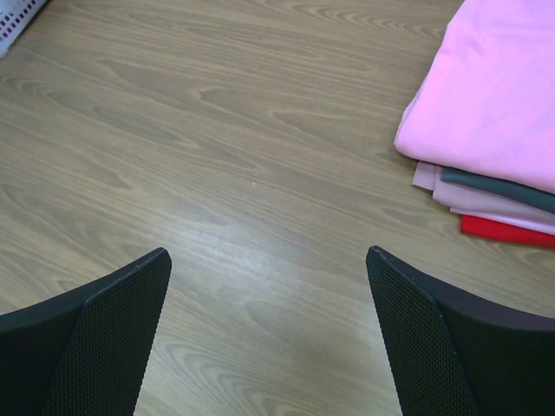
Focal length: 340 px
Quick one: depth of the basket at (17, 17), in meters? Leave out the unit.
0.543

Camera distance of the surface at (423, 76), in meters? Leave out the unit.
0.389

The surface at (507, 325) vs the surface at (238, 375), which is nearer the lens?
surface at (507, 325)

quick q: the surface at (64, 146) under 0.7 meters from the cam?
Yes.

camera to the surface at (2, 185) distance pls
Measure in meters. Leave out the unit.
0.448

what depth is the surface at (515, 227) at
Measure in meters. Leave out the unit.
0.296

Need depth of the surface at (471, 138) from the camera. Measure in meters. Leave out the unit.
0.285

